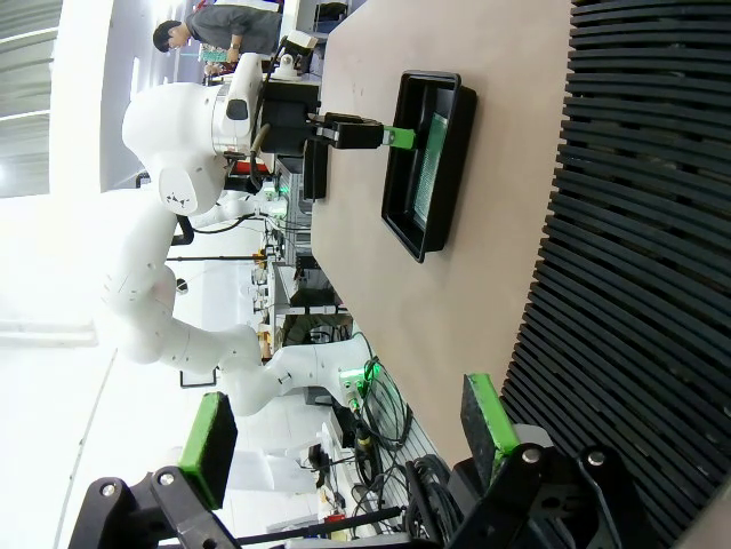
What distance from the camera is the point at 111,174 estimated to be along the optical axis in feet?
12.347

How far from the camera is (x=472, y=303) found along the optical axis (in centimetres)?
38.4

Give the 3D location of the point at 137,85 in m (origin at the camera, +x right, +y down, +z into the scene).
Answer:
(-2.857, -2.475, 4.202)

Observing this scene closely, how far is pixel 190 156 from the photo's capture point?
44.1 centimetres

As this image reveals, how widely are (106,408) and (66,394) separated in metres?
0.503

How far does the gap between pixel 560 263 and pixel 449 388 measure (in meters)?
0.222

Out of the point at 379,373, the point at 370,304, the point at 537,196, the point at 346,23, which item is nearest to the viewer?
the point at 537,196

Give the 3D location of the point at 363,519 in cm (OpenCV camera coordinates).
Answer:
(-0.5, 47.6, 74.2)

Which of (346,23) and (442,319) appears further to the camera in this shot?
(346,23)

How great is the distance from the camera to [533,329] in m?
0.271

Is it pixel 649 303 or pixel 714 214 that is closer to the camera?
pixel 714 214

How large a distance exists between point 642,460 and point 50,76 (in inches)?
185.37

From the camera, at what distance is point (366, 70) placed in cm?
66.4

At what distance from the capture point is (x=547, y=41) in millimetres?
258

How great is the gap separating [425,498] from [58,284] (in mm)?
4434

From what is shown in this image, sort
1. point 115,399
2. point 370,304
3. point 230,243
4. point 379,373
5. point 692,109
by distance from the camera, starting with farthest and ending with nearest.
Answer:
point 115,399 > point 230,243 > point 379,373 > point 370,304 > point 692,109

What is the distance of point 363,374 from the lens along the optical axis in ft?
3.398

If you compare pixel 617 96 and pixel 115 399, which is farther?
pixel 115 399

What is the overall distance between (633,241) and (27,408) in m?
4.344

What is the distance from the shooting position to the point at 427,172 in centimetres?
46.3

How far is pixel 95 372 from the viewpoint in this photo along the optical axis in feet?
11.433

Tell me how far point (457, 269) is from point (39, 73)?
4559mm

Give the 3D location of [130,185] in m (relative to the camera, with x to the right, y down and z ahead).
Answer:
(-2.837, -1.176, 4.334)
